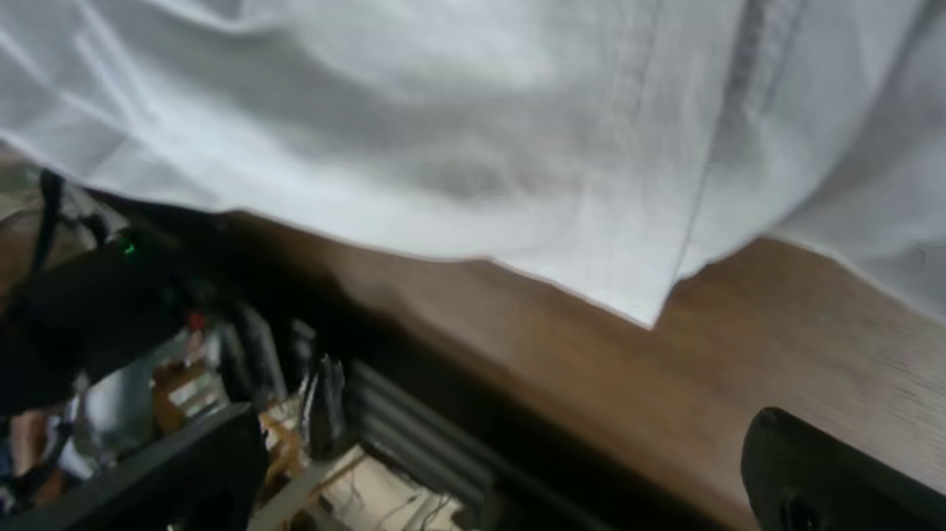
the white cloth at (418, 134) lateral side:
left
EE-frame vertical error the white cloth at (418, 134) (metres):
up 0.04
